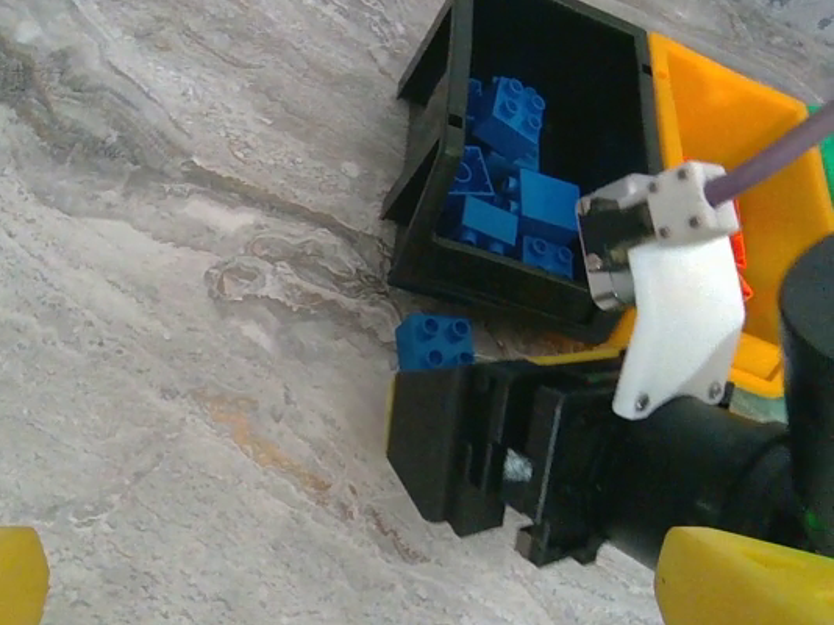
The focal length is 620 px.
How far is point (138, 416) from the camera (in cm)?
25.3
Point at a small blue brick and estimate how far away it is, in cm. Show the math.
Pixel: (509, 121)
Edges: (503, 157), (514, 79)
Size in the image = sqrt((514 - 503)^2 + (157 - 79)^2) = 79 px
Real size ≈ 4.3 cm
Depth = focal length * real size / size in the image = 620 * 4.3 / 79 = 33.7 cm
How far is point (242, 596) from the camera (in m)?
0.240
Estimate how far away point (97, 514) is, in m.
0.234
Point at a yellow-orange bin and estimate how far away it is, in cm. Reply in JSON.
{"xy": [717, 116], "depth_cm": 37.9}
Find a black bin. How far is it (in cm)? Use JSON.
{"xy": [502, 25], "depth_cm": 34.6}
